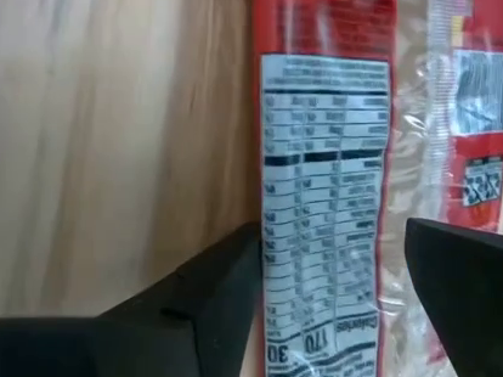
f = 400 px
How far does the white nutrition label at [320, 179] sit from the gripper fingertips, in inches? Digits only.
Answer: 0.7
